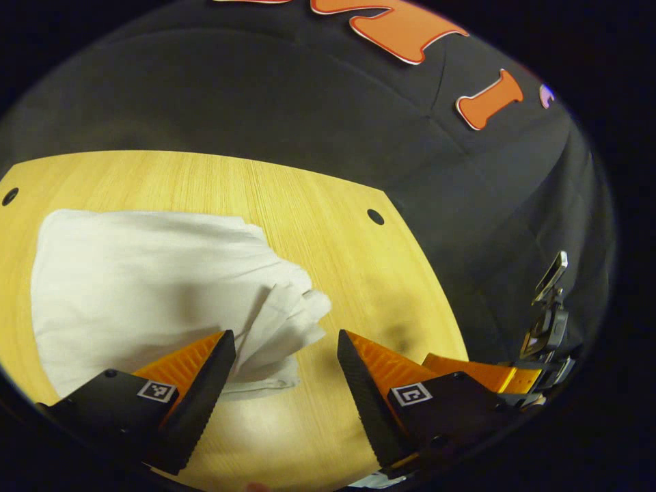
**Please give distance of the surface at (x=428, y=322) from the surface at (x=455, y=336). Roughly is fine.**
17 cm.

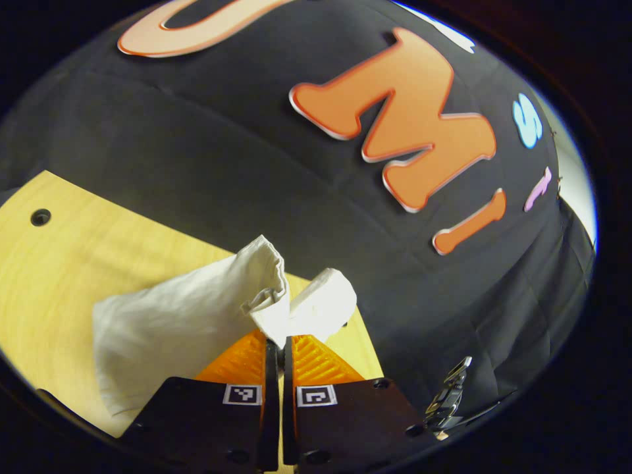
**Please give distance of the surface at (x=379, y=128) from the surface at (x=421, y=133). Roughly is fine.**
8 cm.

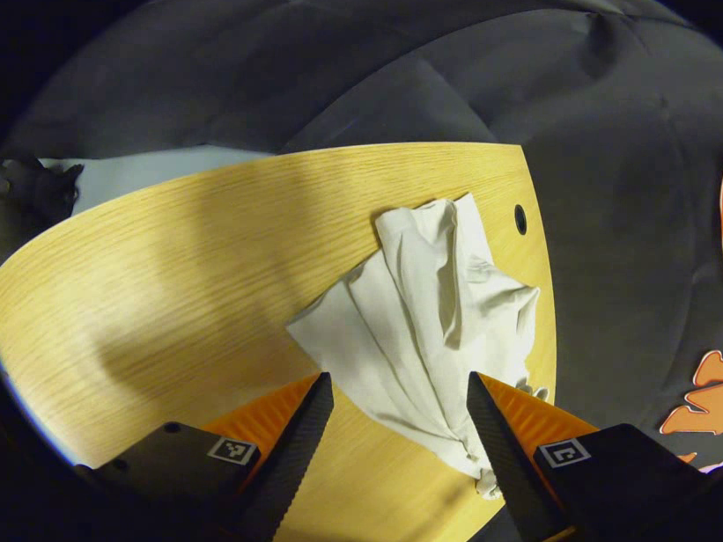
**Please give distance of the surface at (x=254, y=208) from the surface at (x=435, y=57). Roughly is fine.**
38 cm.

